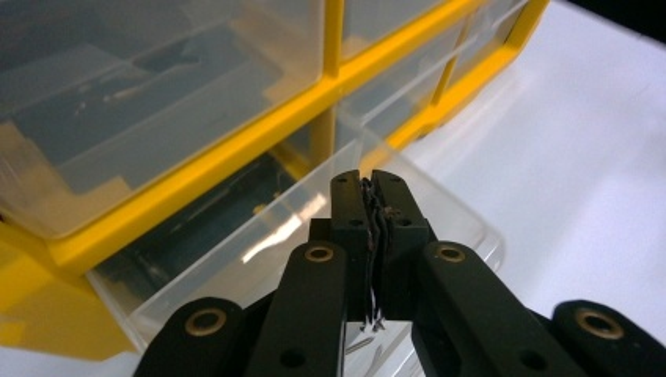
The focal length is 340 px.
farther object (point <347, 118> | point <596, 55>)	point <596, 55>
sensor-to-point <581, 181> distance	27.5 centimetres
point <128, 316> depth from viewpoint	11.0 centimetres
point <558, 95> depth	32.7 centimetres
